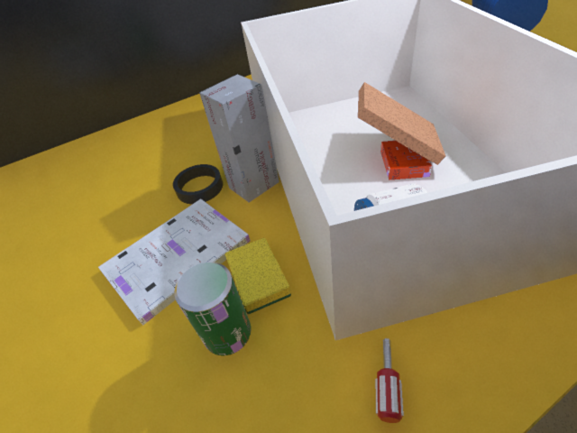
<question>The box at 242,135 — depth, in centimeters? Answer in a sentence.</question>
<answer>The box at 242,135 has a depth from the camera of 57.7 cm.</answer>
<question>How much distance lies between the box at 242,135 and the spot at 440,251, point to point, in centimeters? Answer in a sentence.</question>
<answer>The distance of the box at 242,135 from the spot at 440,251 is about 35.5 cm.</answer>
<question>If you measured straight from the spot at 174,225 to the book at 169,257 with a ruler, what would you get, in centimeters? Answer in a sentence.</question>
<answer>Going straight from the spot at 174,225 to the book at 169,257 covers 7.4 cm.</answer>
<question>In this picture, how far from the camera is the book at 169,257, in centimeters? Answer in a sentence.</question>
<answer>The distance between the lens and the book at 169,257 is 57.2 cm.</answer>
<question>Which is nearer in depth, the spot at 440,251 or the spot at 130,306? Answer in a sentence.</question>
<answer>In the comparison between the spot at 440,251 and the spot at 130,306, the closer to the camera is the spot at 440,251.</answer>
<question>Compared to the spot at 539,216, how much farther from the lens is the spot at 502,13, in centimeters? Answer in a sentence.</question>
<answer>The difference in camera distance, the spot at 502,13 minus the spot at 539,216, is 31.0 cm.</answer>
<question>Figure out whether the spot at 174,225 or the spot at 549,428 is nearer the camera. Answer in a sentence.</question>
<answer>In the depth comparison of the spot at 549,428 and the spot at 174,225, the closer one is the spot at 174,225.</answer>
